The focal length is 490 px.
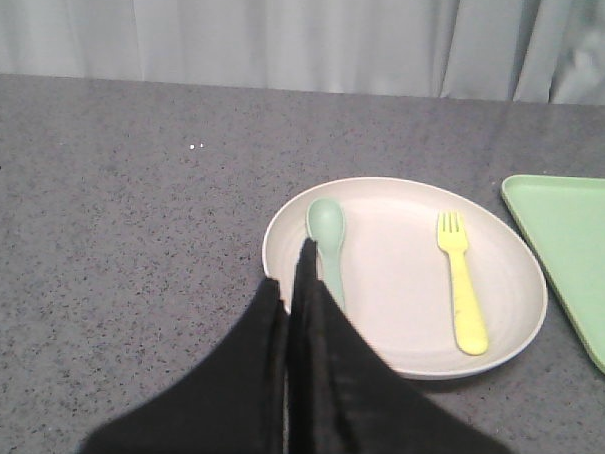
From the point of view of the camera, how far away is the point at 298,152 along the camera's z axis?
22.92 inches

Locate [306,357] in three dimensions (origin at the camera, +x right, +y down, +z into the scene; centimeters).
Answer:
(0.1, 2.5, 9.5)

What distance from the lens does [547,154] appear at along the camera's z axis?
61.1cm

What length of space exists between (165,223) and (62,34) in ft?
1.283

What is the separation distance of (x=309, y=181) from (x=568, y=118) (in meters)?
0.416

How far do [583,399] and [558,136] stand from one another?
411 mm

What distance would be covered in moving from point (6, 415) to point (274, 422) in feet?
1.030

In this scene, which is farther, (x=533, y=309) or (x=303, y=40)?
(x=303, y=40)

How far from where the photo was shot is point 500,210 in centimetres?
51.3

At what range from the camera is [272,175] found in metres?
0.541

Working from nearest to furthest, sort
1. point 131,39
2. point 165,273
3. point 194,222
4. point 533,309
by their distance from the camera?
point 533,309 → point 165,273 → point 194,222 → point 131,39

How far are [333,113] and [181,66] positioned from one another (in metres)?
0.233

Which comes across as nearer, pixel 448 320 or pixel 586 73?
pixel 448 320

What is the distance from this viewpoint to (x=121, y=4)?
25.35 inches

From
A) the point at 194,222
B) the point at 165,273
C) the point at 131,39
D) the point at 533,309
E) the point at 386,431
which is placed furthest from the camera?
the point at 131,39

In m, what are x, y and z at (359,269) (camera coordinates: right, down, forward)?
(0.050, 0.037, 0.431)

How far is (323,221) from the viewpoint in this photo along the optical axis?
44.8 centimetres

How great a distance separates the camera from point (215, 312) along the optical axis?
38.6cm

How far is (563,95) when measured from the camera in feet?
2.422

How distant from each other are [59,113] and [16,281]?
305 mm

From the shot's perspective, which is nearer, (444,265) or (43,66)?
(444,265)

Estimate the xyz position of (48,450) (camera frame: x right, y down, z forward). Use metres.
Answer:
(-0.151, 0.132, 0.298)

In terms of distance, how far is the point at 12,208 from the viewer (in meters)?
0.470
